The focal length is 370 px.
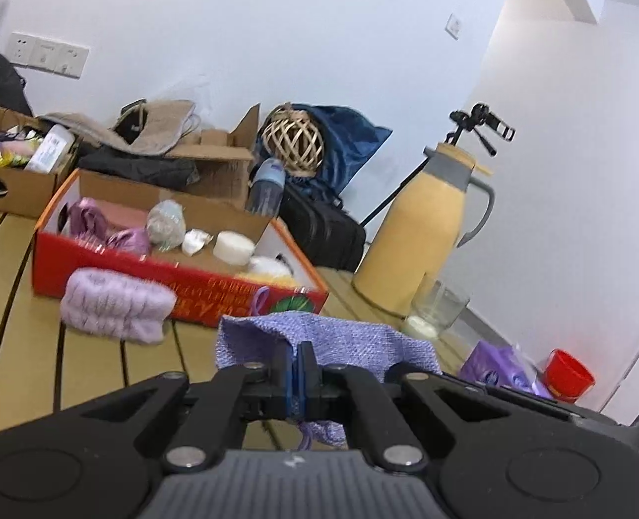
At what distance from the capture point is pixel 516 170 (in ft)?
6.732

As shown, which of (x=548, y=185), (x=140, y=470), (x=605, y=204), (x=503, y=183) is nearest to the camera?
(x=140, y=470)

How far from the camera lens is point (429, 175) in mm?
609

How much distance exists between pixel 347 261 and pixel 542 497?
94.4cm

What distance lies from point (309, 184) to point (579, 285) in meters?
1.666

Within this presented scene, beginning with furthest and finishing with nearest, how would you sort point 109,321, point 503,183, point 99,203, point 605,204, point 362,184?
1. point 503,183
2. point 605,204
3. point 362,184
4. point 99,203
5. point 109,321

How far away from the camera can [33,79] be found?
2.268 ft

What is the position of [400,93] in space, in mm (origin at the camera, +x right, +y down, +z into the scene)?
(307, -617, 1261)

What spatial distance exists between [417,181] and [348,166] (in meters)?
0.464

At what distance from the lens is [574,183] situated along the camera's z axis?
5.789 ft

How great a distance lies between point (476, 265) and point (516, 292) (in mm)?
325

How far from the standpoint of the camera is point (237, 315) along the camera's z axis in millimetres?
387

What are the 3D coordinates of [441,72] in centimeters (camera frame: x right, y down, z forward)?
(50.0, -74.8, 129.9)

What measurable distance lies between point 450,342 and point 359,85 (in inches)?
36.32

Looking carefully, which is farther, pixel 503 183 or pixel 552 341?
pixel 503 183

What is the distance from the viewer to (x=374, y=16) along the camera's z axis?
1.062 meters

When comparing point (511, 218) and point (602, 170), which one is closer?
point (602, 170)

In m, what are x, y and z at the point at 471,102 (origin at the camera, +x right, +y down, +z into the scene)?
(0.681, -0.691, 1.443)

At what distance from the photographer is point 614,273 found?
154.7cm

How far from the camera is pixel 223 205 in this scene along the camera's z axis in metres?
0.557

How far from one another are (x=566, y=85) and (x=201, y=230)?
245.5 centimetres

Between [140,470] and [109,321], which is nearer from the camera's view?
[140,470]

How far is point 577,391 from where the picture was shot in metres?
1.485
